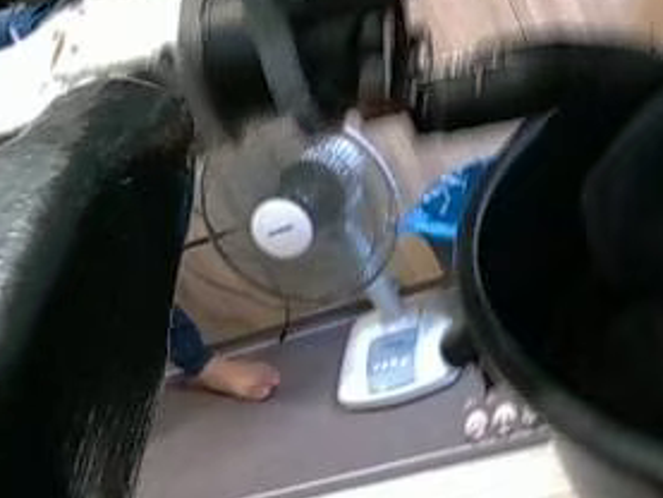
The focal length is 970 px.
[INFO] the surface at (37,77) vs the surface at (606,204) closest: the surface at (37,77)
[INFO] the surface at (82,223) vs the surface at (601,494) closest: the surface at (82,223)
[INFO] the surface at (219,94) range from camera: 303 mm
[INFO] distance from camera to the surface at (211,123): 310 mm
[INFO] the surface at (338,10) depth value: 286 mm
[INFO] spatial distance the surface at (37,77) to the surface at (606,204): 207 mm
